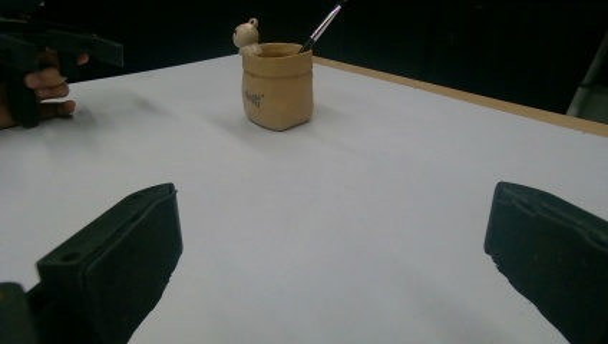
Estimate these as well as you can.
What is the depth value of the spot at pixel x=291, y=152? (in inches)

11.8 in

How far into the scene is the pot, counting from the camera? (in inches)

12.4 in

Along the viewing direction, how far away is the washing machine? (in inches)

no washing machine in view

